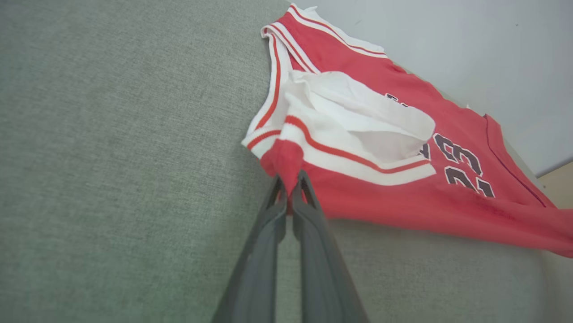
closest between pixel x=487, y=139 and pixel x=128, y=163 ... pixel x=128, y=163
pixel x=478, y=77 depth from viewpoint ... 25.0 inches
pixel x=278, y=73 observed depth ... 7.2 inches
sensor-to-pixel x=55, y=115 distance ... 4.1 inches
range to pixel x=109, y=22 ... 5.6 inches
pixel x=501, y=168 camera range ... 11.6 inches
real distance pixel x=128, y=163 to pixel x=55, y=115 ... 1.8 inches
